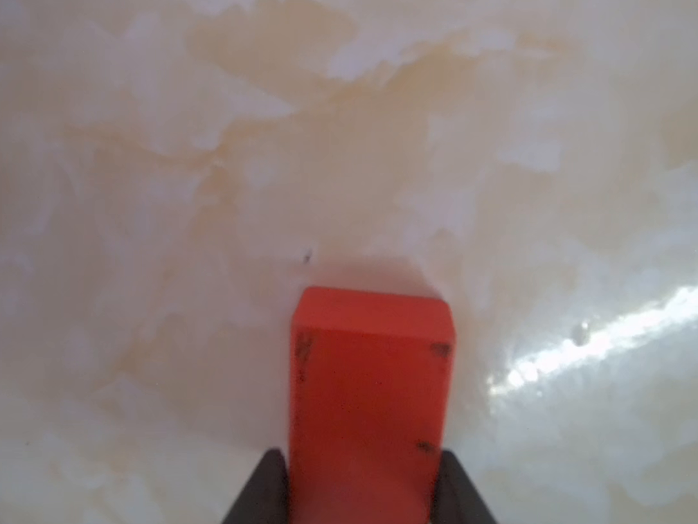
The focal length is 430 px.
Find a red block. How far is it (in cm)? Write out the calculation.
Pixel: (369, 343)
Opposite edges: (291, 433), (440, 449)
Size in pixels = sqrt((440 - 291)^2 + (449 - 433)^2) = 150 px
Physical size: about 2.8 cm
Depth = focal length * physical size / size in pixels = 430 * 2.8 / 150 = 8.0 cm
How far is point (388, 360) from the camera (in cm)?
7.5
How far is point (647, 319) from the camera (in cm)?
8.4
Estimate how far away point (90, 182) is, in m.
0.086
